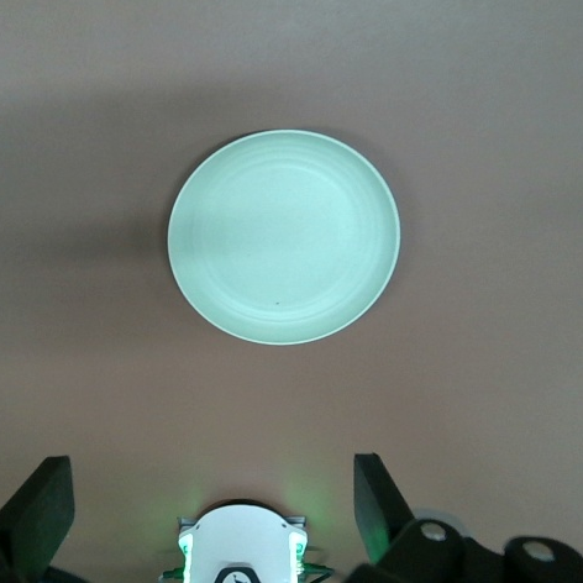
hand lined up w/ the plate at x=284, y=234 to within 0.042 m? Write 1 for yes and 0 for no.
0
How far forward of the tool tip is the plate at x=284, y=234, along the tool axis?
roughly 32.9 cm
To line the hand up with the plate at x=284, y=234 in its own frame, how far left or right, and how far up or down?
right 5.4 cm; up 7.7 cm
